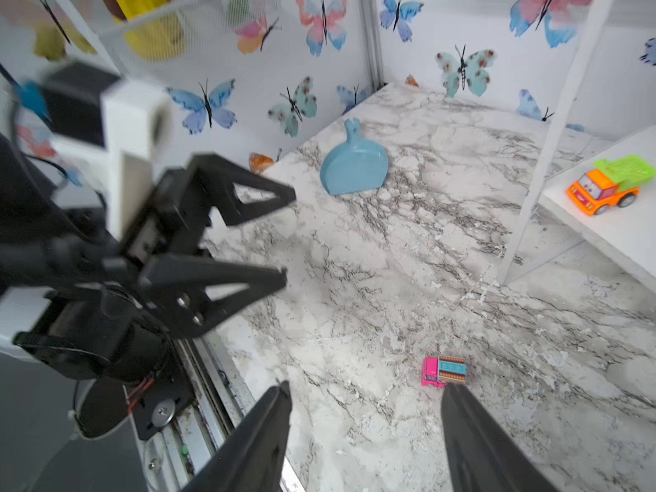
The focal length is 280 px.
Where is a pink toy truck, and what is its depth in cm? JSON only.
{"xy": [445, 369], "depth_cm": 31.1}
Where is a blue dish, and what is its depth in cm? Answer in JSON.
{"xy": [354, 167], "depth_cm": 58.6}
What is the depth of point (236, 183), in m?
0.23
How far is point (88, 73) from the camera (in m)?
0.13
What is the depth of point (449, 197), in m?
0.50
